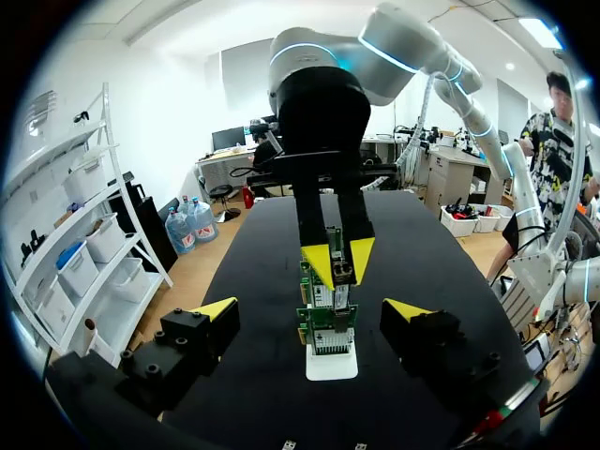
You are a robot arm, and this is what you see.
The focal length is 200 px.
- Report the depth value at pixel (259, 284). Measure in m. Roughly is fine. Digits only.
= 0.4
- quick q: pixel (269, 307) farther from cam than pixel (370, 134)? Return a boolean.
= false
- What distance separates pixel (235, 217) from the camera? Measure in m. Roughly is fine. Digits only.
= 2.4
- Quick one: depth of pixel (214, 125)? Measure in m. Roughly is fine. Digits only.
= 2.8
